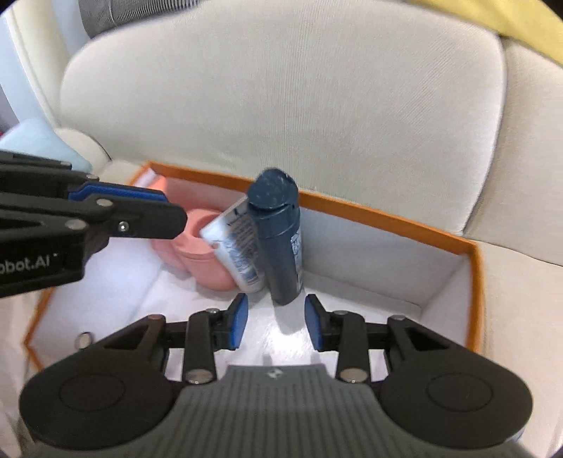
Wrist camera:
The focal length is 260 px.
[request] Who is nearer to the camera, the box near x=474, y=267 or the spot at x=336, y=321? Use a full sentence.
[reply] In the depth comparison of the box near x=474, y=267 and the spot at x=336, y=321, the closer one is the spot at x=336, y=321.
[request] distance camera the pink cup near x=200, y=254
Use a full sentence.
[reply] Seen from the camera, the pink cup near x=200, y=254 lies at a depth of 217 mm.
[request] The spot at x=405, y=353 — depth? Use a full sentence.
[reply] The spot at x=405, y=353 lies at roughly 63 mm from the camera.
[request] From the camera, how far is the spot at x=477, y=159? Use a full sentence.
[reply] In this image, the depth of the spot at x=477, y=159 is roughly 242 mm.
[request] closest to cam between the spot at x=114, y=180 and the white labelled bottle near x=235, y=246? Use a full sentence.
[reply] Comparing the spot at x=114, y=180 with the white labelled bottle near x=235, y=246, the nearer to the camera is the white labelled bottle near x=235, y=246.
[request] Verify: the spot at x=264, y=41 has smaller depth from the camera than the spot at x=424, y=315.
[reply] No
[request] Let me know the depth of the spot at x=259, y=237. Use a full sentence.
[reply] The estimated depth of the spot at x=259, y=237 from the camera is 184 mm.
